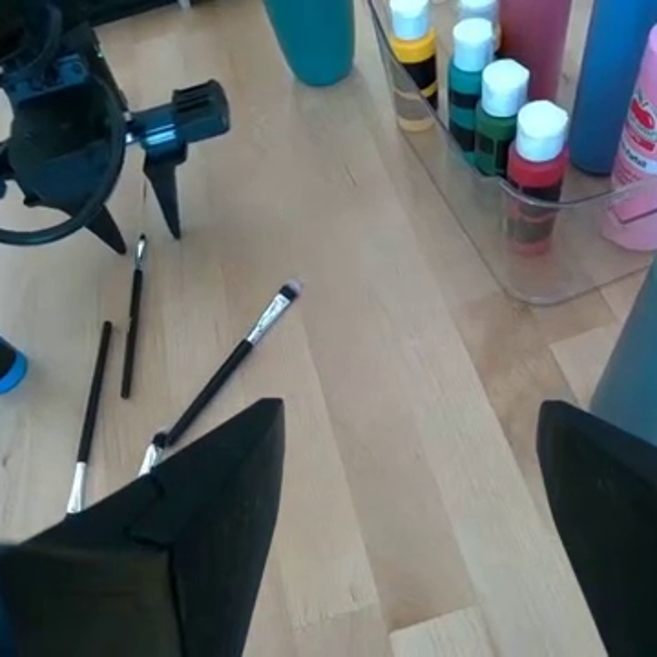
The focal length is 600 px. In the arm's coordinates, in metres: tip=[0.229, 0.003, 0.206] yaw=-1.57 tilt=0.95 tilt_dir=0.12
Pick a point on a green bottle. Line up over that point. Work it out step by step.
Green bottle: at (504, 75)
Spot straight below the gripper: (455, 607)
Offset right in the picture ~ 0.053 m
Offset up in the picture ~ 0.267 m
Picture right, in the arm's axes = (cos(yaw), sin(yaw)) = (cos(-1.57), sin(-1.57)) = (0.001, -1.000)
Picture up, in the arm's axes = (-sin(yaw), cos(yaw)) = (1.000, 0.001)
Move = offset right * picture right + offset up * picture up = 0.053 * (0.001, -1.000) + 0.267 * (1.000, 0.001) = (0.267, -0.053) m
Goal = tip + move = (0.229, 0.003) + (0.267, -0.053) = (0.496, -0.050) m
Distance to move = sqrt(0.267**2 + (-0.053)**2) = 0.272 m
Lined up before the move (within 0.02 m)? 0.272 >= 0.02, so no
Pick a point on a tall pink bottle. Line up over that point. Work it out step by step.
Tall pink bottle: at (537, 48)
Spot straight below the gripper: (455, 607)
Offset right in the picture ~ 0.087 m
Offset up in the picture ~ 0.347 m
Picture right, in the arm's axes = (cos(yaw), sin(yaw)) = (cos(-1.57), sin(-1.57)) = (0.001, -1.000)
Picture up, in the arm's axes = (-sin(yaw), cos(yaw)) = (1.000, 0.001)
Move = offset right * picture right + offset up * picture up = 0.087 * (0.001, -1.000) + 0.347 * (1.000, 0.001) = (0.347, -0.087) m
Goal = tip + move = (0.229, 0.003) + (0.347, -0.087) = (0.576, -0.084) m
Distance to move = sqrt(0.347**2 + (-0.087)**2) = 0.358 m
Lined up before the move (within 0.02 m)? 0.358 >= 0.02, so no
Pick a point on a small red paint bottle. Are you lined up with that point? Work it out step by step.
Small red paint bottle: at (537, 161)
Spot straight below the gripper: (455, 607)
Offset right in the picture ~ 0.066 m
Offset up in the picture ~ 0.218 m
Picture right, in the arm's axes = (cos(yaw), sin(yaw)) = (cos(-1.57), sin(-1.57)) = (0.001, -1.000)
Picture up, in the arm's axes = (-sin(yaw), cos(yaw)) = (1.000, 0.001)
Move = offset right * picture right + offset up * picture up = 0.066 * (0.001, -1.000) + 0.218 * (1.000, 0.001) = (0.218, -0.066) m
Goal = tip + move = (0.229, 0.003) + (0.218, -0.066) = (0.447, -0.063) m
Distance to move = sqrt(0.218**2 + (-0.066)**2) = 0.228 m
Lined up (within 0.02 m)? 0.228 >= 0.02, so no
